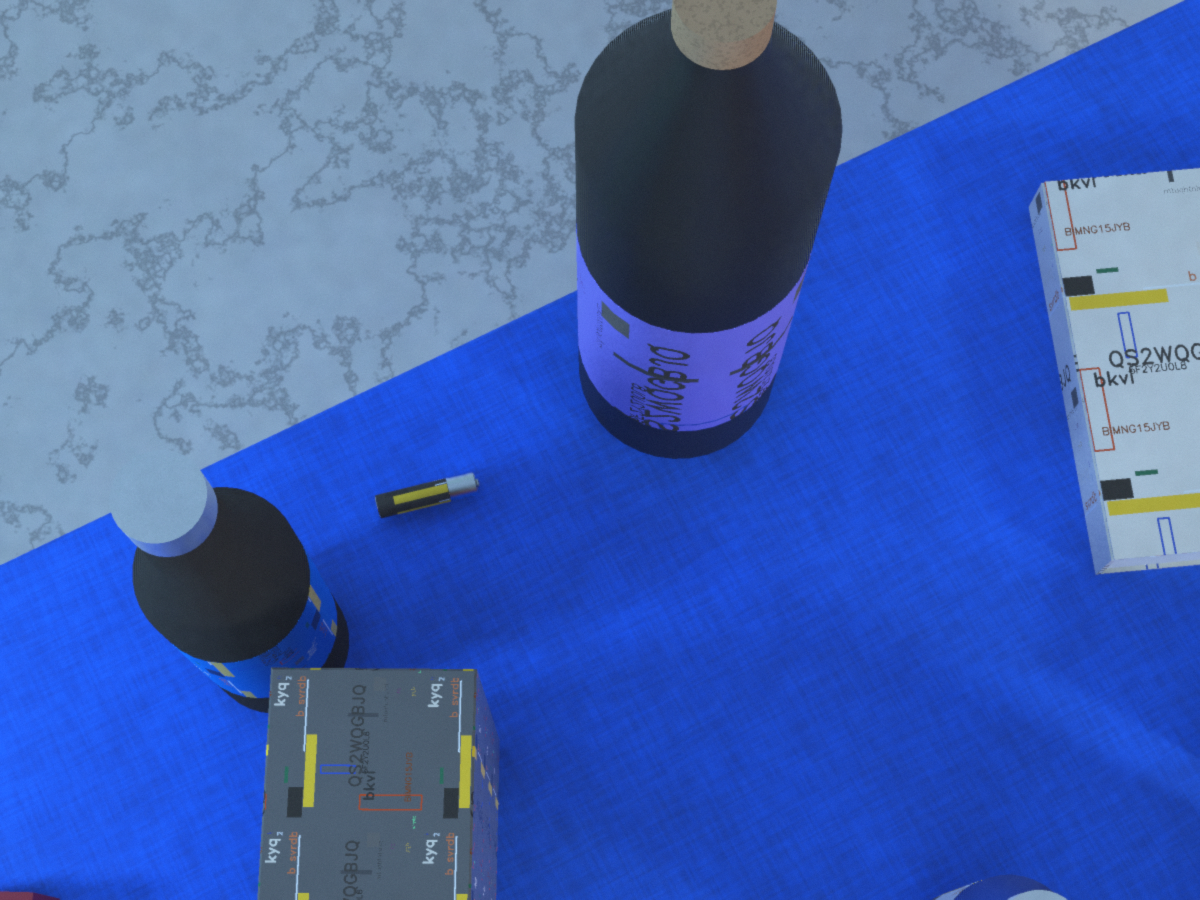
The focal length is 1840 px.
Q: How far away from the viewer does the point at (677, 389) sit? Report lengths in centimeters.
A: around 72.5 cm
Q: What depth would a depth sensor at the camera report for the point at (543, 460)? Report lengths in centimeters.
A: around 81.2 cm
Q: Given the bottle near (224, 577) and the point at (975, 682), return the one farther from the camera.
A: the point at (975, 682)
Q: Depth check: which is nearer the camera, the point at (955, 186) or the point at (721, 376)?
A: the point at (721, 376)
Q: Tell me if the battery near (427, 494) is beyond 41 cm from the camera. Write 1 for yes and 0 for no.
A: 1
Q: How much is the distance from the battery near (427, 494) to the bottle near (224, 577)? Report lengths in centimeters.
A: around 18.9 cm
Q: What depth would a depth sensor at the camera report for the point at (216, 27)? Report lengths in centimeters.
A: around 178.3 cm
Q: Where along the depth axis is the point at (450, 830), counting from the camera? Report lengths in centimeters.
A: around 60.2 cm
